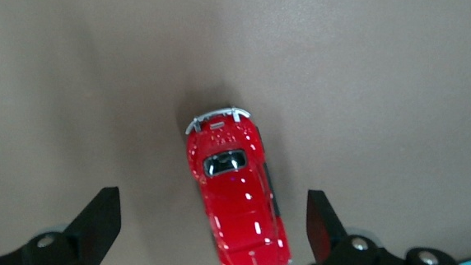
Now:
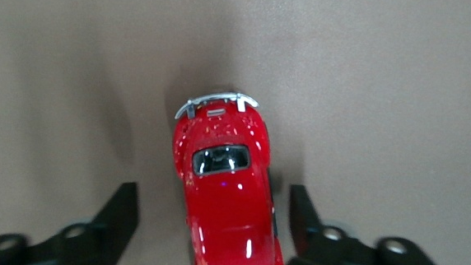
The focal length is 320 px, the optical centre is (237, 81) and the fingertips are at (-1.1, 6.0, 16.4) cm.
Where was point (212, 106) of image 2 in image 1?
[214, 120]
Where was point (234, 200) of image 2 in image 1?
[240, 191]
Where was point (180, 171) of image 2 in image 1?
[195, 174]
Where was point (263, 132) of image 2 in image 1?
[256, 136]
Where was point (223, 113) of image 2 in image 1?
[223, 125]
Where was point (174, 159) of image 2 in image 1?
[189, 164]
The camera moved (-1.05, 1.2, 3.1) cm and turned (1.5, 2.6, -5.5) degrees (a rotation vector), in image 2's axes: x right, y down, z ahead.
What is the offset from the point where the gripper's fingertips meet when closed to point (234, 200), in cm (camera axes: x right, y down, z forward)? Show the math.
In image 1: (240, 191)
Lens distortion: small
Corrected for the turn = (240, 191) rotated by (-1.5, -2.6, 5.5) degrees = (214, 200)
Disparity in x = 214 − 234 = -20 px
Pixels from centre = 214 − 237 = -23 px
Depth = (focal length × move right − pixels from centre × move ahead) / disparity = (320 × (-1.05) − (-23) × 3.1) / (-20) = (-336 − (-71.3)) / (-20) = -264.7 / (-20) = 13.2 cm
Right of the camera = (x − centre x) × depth / focal length = (234 − 237) × 13.2 / 320 = -0.1 cm
Down from the camera = (y − centre y) × depth / focal length = (200 − 81) × 13.2 / 320 = 4.9 cm
Offset = (right, down, depth) − fingertips = (-0.1, 4.9, 13.2) − (-1.1, 6.0, 16.4) = (1.0, -1.1, -3.2) cm
Is that point where the fingertips would close? maybe
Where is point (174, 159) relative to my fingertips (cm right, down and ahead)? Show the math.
In image 1: (189, 164)
Lens distortion: small
Corrected for the turn = (189, 164) rotated by (-1.5, -2.6, 5.5) degrees = (165, 168)
Disparity in x = 165 − 174 = -9 px, too small to triangulate
Depth by eye ≈ 14.7 cm
Right of the camera = (x − centre x) × depth / focal length = (174 − 237) × 14.7 / 320 = -2.9 cm
Down from the camera = (y − centre y) × depth / focal length = (159 − 81) × 14.7 / 320 = 3.6 cm
Offset = (right, down, depth) − fingertips = (-2.9, 3.6, 14.7) − (-1.1, 6.0, 16.4) = (-1.8, -2.4, -1.7) cm
Is that point where the fingertips would close? no
